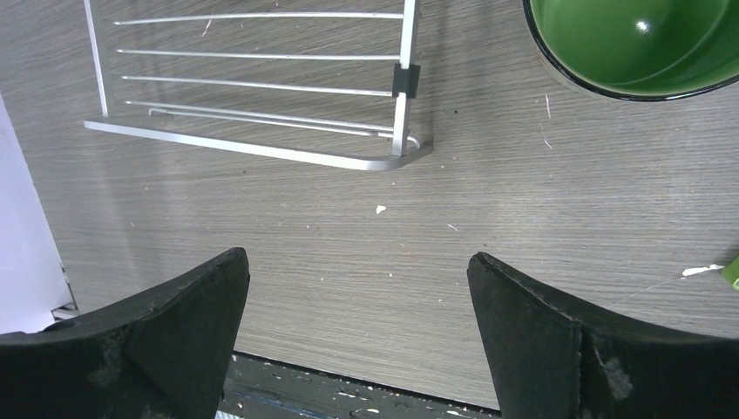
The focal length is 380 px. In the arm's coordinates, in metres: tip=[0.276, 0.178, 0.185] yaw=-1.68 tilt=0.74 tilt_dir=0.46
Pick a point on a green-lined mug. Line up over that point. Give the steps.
Green-lined mug: at (642, 50)
Where the gripper would land: (457, 184)
Offset right in the image ≈ 0.108 m
Offset up in the image ≈ 0.092 m
Image right, in the arm's axes = (cos(yaw), sin(yaw)) = (cos(-1.68), sin(-1.68)) = (-0.109, -0.994)
Image up, in the arm's axes = (-sin(yaw), cos(yaw)) = (0.994, -0.109)
Move = offset right × image right + offset up × image up = 0.108 × (-0.109, -0.994) + 0.092 × (0.994, -0.109) = (0.080, -0.117) m
New position = tip + move = (0.276, 0.178) + (0.080, -0.117) = (0.356, 0.061) m
Distance to move = √(0.080² + (-0.117)²) = 0.142 m
Lined up before moving (within 0.02 m)? 0.142 ≥ 0.02, so no
